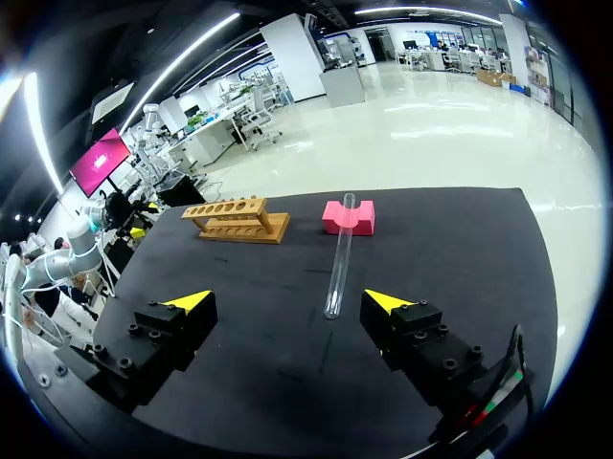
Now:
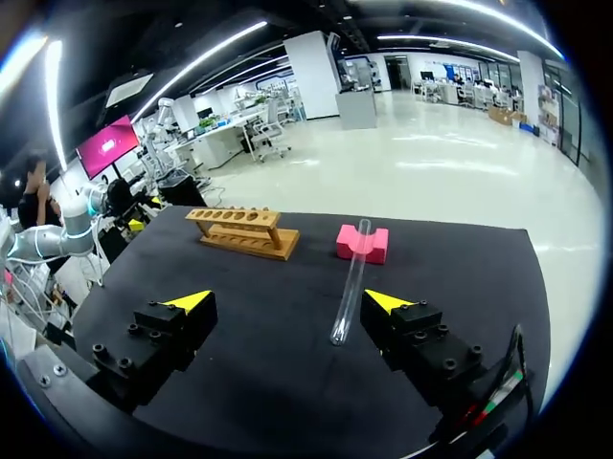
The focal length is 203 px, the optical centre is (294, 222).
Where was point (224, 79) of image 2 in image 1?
[206, 75]
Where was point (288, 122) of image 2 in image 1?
[276, 108]
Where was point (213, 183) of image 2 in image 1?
[209, 178]
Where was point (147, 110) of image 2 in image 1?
[134, 119]
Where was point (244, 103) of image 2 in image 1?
[230, 95]
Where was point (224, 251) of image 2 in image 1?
[221, 243]
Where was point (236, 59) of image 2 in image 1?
[214, 54]
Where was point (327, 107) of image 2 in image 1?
[312, 88]
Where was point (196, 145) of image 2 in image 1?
[188, 144]
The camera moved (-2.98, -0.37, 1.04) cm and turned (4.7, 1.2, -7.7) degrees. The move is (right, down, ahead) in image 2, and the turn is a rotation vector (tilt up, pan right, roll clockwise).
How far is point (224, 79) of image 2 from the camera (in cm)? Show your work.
Same point in image 1: (206, 75)
Lens distortion: too large to triangulate
Depth ≈ 501.5 cm
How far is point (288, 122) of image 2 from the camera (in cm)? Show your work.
Same point in image 1: (276, 108)
Lens distortion: too large to triangulate
Depth ≈ 511.0 cm
